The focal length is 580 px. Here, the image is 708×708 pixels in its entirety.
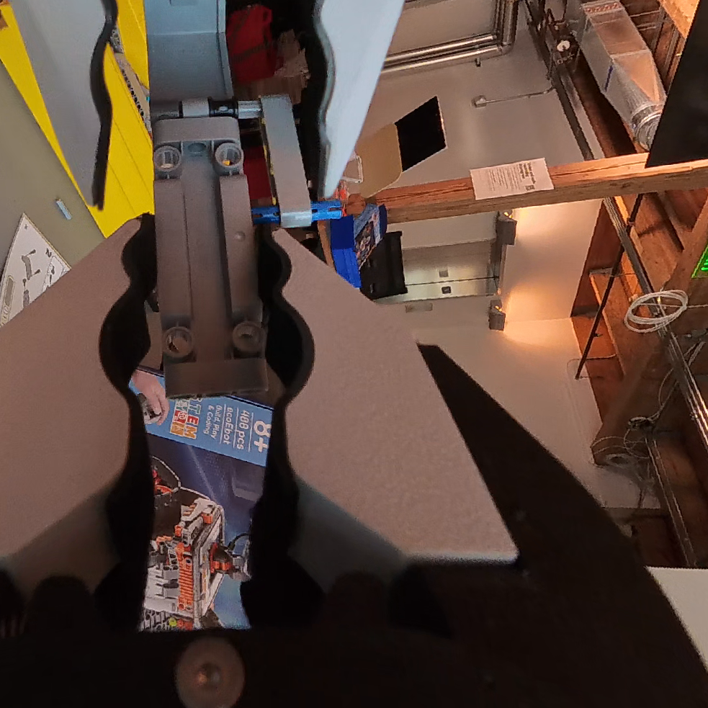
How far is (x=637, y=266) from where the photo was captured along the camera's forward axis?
18.335 ft

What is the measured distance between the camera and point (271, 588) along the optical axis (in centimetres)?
46.1

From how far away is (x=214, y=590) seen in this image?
17.89 inches

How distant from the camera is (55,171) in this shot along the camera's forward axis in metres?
0.465

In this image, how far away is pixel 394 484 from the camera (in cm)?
7.7

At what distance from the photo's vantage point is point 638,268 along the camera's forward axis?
5587 millimetres

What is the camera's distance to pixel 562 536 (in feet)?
0.251

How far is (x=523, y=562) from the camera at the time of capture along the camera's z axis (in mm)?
73
